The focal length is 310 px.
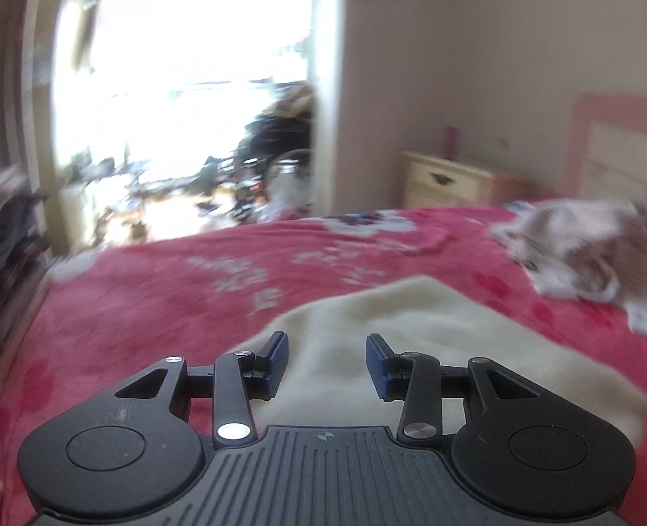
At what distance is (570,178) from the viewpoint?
3.377ft

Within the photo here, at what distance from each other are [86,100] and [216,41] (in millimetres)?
1452

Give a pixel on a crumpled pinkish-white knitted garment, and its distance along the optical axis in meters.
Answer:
[586,250], 0.426 meters

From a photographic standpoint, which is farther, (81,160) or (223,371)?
(81,160)

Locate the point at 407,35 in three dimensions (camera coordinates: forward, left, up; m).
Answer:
(1.354, -0.455, 1.245)

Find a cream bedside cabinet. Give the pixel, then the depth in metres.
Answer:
(448, 182), 1.331 metres

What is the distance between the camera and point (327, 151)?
5.336ft

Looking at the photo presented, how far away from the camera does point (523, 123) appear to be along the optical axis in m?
1.260

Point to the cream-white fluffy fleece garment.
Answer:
(410, 326)

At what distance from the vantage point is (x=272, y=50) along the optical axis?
261.3cm

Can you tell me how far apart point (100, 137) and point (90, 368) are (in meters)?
2.453

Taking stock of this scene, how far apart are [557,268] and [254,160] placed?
183.6 centimetres

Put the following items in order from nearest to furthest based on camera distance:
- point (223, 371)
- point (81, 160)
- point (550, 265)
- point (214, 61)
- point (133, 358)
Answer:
point (223, 371)
point (133, 358)
point (550, 265)
point (81, 160)
point (214, 61)

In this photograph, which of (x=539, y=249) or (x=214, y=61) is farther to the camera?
(x=214, y=61)

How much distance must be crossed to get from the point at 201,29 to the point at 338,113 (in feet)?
6.893

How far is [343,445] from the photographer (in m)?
0.060

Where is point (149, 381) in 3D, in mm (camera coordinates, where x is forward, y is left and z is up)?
(81, 53, -36)

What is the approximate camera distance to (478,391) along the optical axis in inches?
2.99

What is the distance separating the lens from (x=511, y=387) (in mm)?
78

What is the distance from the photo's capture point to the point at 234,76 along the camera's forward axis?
2.623 m
